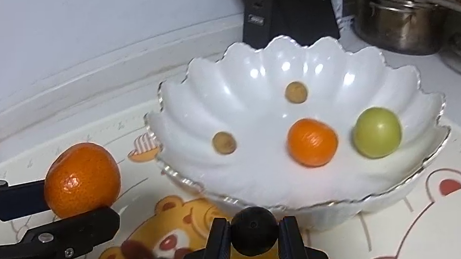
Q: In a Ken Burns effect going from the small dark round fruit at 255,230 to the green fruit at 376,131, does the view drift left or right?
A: right
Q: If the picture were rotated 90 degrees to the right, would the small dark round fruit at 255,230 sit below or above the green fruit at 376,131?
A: above
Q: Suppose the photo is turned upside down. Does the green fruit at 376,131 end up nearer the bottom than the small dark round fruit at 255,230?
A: yes
